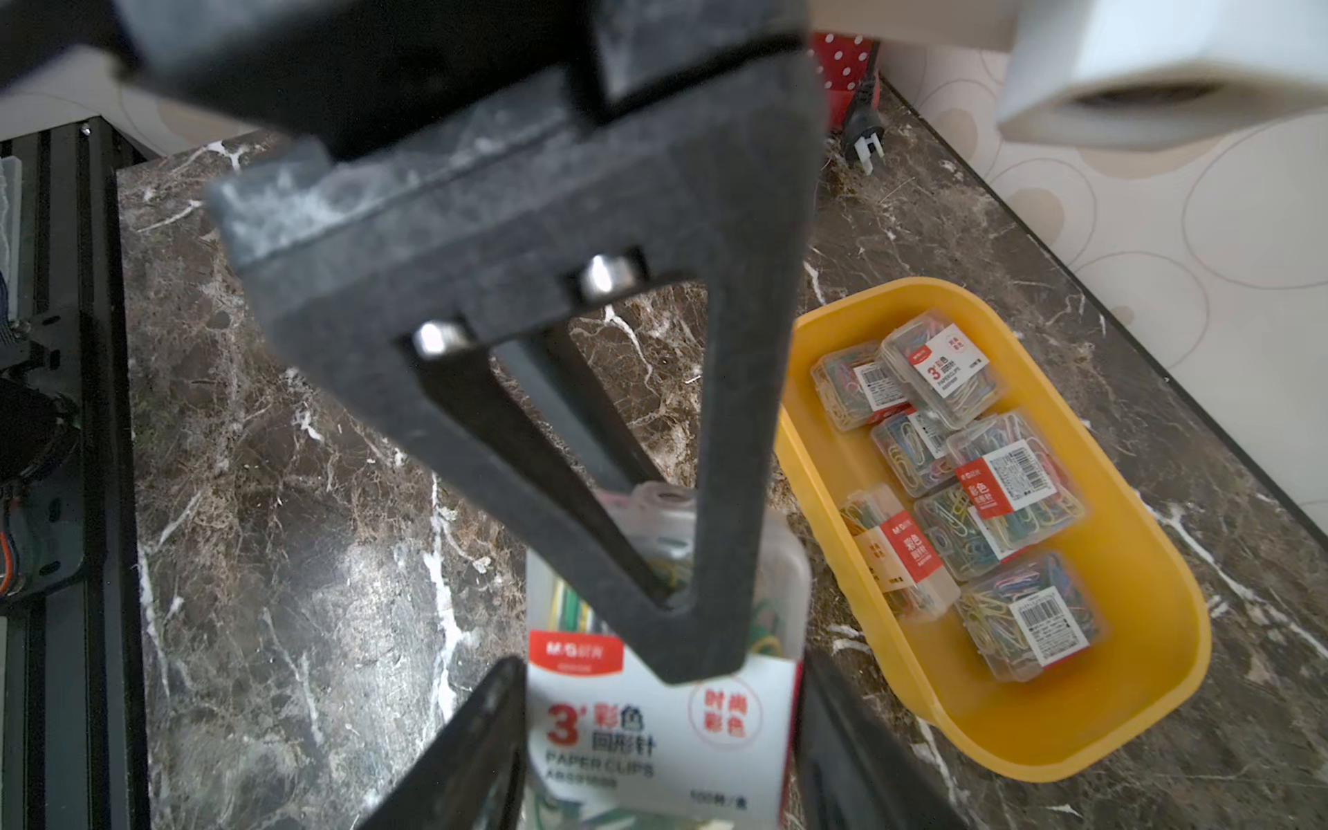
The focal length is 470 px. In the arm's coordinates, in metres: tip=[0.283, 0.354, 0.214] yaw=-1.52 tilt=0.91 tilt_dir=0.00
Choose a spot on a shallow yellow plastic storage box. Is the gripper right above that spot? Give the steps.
Shallow yellow plastic storage box: pixel (1120, 727)
Going straight down, the gripper lands at: (664, 677)
Error right in the image ≈ 0.218 m
Error up in the image ≈ -0.023 m
Image right, in the arm's axes = (cos(yaw), sin(yaw)) = (cos(-1.52), sin(-1.52)) = (0.051, -0.999)
Image up, in the arm's axes = (-sin(yaw), cos(yaw)) = (0.999, 0.051)
Move = error right × image right + error up × image up = 0.218 × (0.051, -0.999) + (-0.023) × (0.999, 0.051) = (-0.012, -0.219) m
Target = tip + move = (0.283, 0.354) + (-0.012, -0.219) = (0.271, 0.135) m
Length of the move = √((-0.012)² + (-0.219)²) = 0.219 m
Lined up (within 0.02 m)? 0.219 ≥ 0.02, so no
